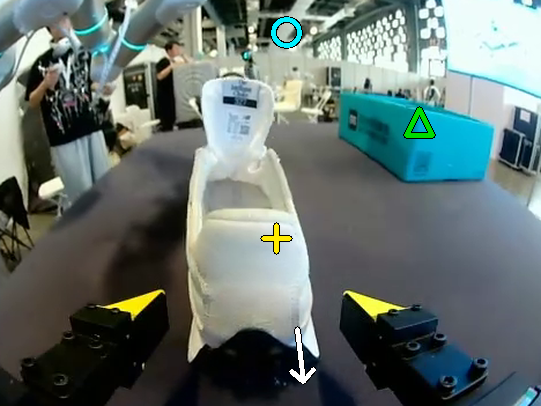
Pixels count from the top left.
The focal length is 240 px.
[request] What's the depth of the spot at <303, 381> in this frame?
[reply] 13.2 centimeters.
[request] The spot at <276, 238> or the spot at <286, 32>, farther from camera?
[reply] The spot at <286, 32>.
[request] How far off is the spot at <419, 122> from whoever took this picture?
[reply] 35.6 centimeters.
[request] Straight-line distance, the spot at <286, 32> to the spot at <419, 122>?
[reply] 782.8 centimeters.
